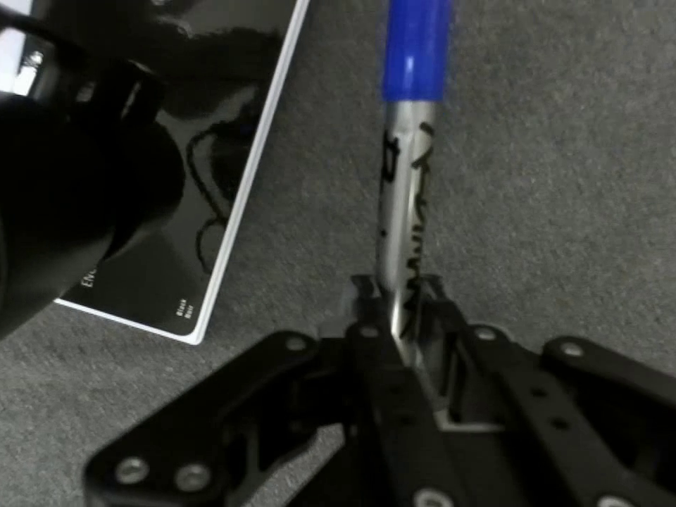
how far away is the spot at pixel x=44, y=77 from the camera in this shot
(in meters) It's 0.17 meters away.
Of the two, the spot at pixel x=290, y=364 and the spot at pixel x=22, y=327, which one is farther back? I think the spot at pixel x=22, y=327.
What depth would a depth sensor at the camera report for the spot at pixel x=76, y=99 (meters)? It's 0.19 meters away.
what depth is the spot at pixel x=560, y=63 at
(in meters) I'd say 0.24 meters.
